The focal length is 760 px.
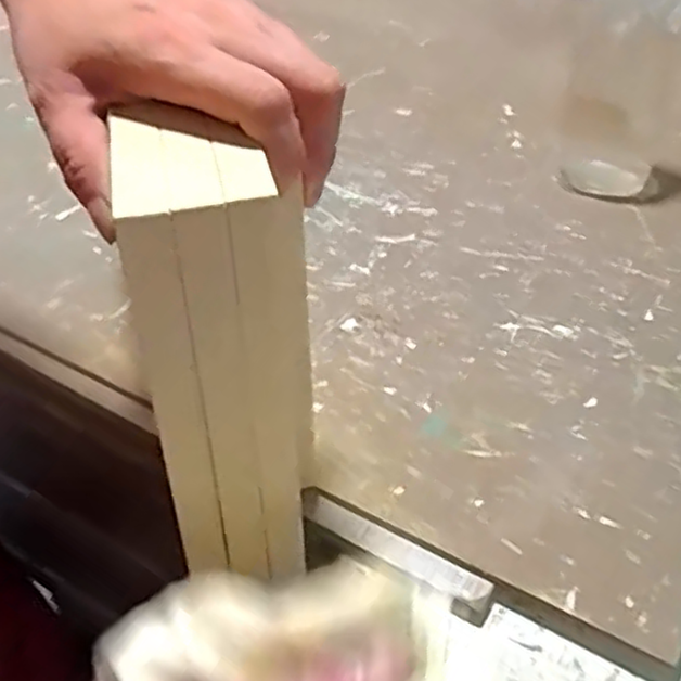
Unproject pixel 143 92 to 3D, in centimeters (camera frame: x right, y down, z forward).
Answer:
(-6.4, -8.1, 24.6)

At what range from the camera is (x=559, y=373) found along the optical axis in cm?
44.4

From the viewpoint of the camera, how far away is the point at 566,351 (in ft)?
1.50

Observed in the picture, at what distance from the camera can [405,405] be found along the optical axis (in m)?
0.43

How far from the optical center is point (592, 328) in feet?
1.55

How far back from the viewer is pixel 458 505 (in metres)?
0.38

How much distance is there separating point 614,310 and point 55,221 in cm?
40.5

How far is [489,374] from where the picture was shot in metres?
0.45

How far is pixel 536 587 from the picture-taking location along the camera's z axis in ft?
1.13

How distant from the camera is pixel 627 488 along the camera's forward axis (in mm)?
383

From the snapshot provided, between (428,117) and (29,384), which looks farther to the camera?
(428,117)

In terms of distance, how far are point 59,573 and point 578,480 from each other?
46.5 centimetres

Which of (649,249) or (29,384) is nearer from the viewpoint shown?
(29,384)

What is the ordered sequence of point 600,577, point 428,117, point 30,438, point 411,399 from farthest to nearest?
point 428,117, point 30,438, point 411,399, point 600,577

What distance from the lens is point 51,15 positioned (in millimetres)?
255

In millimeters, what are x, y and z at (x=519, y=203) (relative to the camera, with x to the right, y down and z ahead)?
(146, -111, 592)

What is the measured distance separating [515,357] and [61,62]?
0.994 ft

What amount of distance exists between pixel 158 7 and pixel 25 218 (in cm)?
36.8

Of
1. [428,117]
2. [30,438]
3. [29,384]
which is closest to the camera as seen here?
[29,384]

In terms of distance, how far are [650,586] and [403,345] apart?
18.8cm

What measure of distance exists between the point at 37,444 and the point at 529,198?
0.40m

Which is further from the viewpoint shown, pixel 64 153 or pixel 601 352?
pixel 601 352

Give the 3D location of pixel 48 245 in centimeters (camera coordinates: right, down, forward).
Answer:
(-20.3, -6.9, 54.7)
